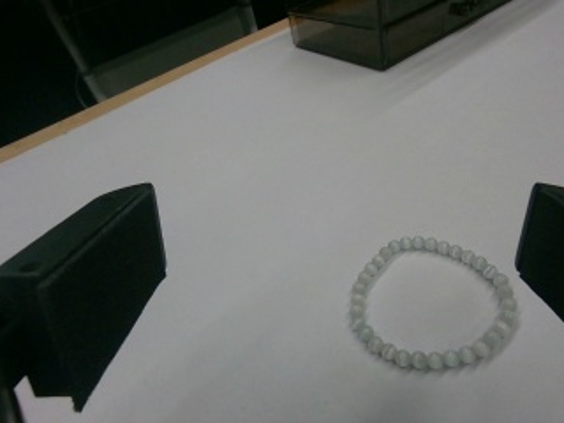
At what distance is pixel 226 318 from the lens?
0.573 ft

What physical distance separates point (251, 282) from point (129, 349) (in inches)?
2.38

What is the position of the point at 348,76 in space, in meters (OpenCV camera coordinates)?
(0.058, -0.119, 0.332)

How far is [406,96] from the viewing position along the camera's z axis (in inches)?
11.22

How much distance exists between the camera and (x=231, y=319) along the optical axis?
17.3 cm

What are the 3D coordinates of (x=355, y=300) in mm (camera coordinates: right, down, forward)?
(32, 38, 162)

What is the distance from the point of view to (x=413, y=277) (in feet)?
0.539

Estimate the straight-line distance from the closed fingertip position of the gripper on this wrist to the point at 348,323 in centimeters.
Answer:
6.5

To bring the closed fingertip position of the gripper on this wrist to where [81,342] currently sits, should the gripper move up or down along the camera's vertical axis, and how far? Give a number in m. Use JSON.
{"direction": "down", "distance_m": 0.021}

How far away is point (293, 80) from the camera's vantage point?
354 mm

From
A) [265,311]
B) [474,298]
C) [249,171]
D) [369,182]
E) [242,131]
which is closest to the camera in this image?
[474,298]

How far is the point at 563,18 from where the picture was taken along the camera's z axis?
1.063 feet

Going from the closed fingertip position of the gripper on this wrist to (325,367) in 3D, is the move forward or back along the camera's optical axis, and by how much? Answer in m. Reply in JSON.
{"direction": "forward", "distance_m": 0.035}

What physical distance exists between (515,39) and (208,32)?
175.7cm

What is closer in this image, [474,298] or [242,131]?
[474,298]

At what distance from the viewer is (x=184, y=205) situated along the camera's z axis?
0.811 ft

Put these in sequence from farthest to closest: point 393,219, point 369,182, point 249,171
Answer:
point 249,171 → point 369,182 → point 393,219

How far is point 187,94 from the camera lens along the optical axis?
0.385m

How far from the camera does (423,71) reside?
30.9 cm

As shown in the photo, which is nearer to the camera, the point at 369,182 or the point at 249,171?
the point at 369,182

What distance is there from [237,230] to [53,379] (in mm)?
153

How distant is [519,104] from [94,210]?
263mm

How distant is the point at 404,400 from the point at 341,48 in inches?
12.23

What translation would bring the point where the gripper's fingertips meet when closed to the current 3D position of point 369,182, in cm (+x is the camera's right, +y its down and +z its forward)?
(3.2, -1.9, 10.9)

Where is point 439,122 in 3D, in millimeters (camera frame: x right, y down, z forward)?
(106, -60, 248)

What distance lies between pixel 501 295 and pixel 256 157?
0.177 metres
